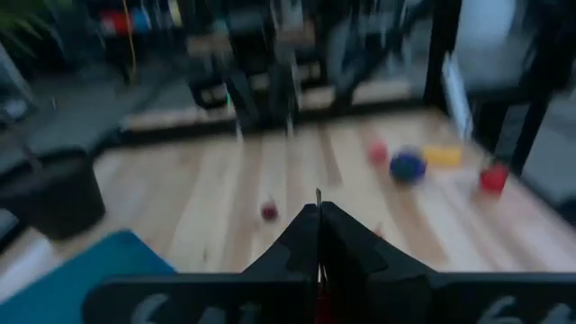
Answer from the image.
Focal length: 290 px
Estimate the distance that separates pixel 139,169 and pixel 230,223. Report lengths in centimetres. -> 27.9 centimetres.
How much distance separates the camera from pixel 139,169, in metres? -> 0.574 metres.
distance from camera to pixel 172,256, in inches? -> 14.6 inches.
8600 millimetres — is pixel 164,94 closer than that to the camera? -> Yes.
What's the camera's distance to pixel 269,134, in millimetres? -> 636 millimetres.
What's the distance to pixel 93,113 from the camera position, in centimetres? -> 348.2 centimetres.
